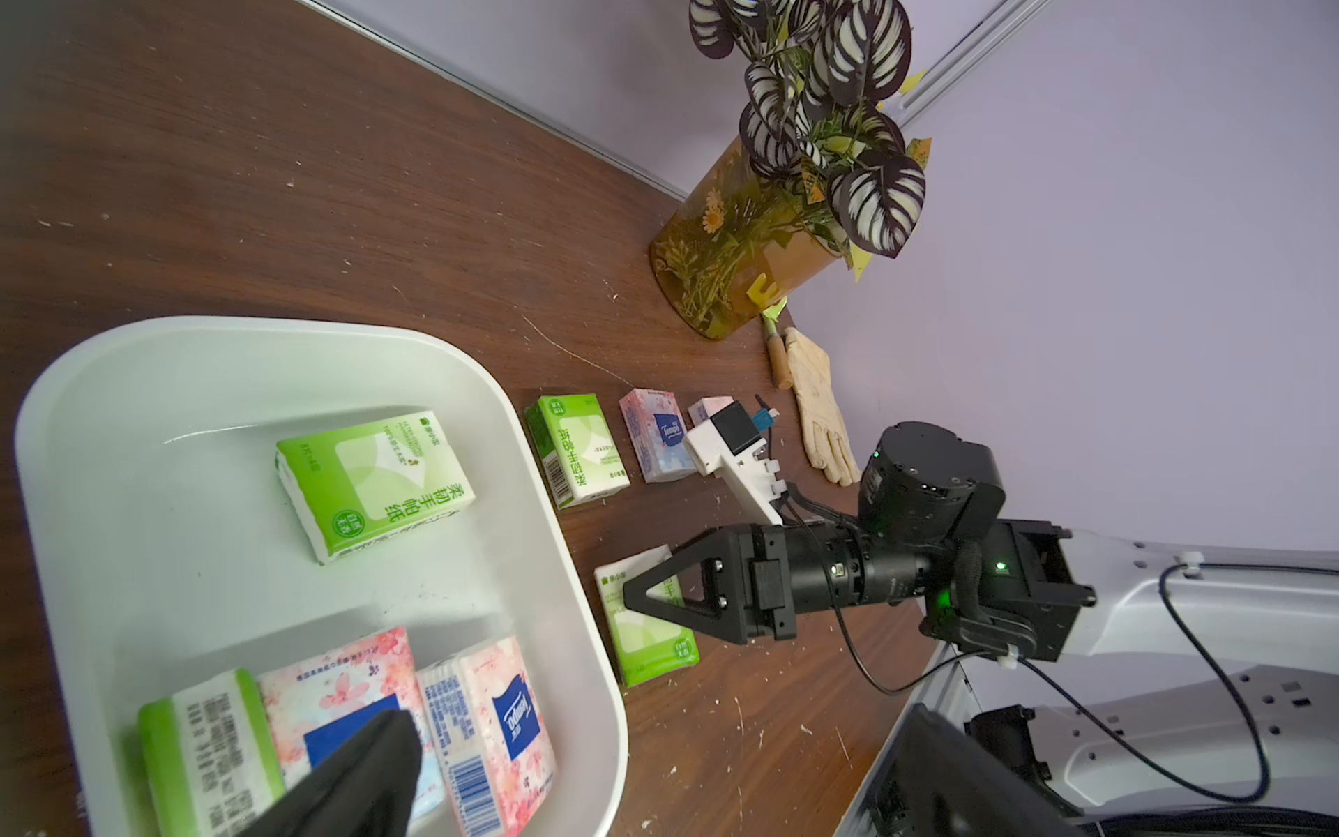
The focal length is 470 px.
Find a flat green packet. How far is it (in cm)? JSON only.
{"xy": [374, 486], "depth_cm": 22.5}
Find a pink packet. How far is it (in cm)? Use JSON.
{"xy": [341, 688], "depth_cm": 19.0}
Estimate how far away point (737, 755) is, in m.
0.358
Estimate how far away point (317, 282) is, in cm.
27.6
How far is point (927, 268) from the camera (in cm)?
74.2
